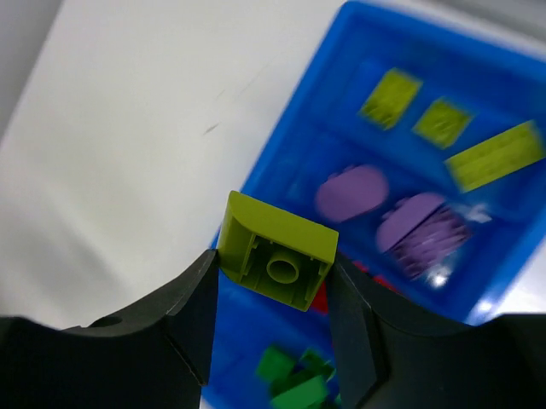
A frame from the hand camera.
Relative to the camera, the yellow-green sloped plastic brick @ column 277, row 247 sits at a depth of one hundred thirty-seven millimetres.
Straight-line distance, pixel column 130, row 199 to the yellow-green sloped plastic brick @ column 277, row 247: three hundred fifty-eight millimetres.
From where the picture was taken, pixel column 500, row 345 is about thirty-eight millimetres away.
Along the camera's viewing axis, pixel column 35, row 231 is five hundred six millimetres out.
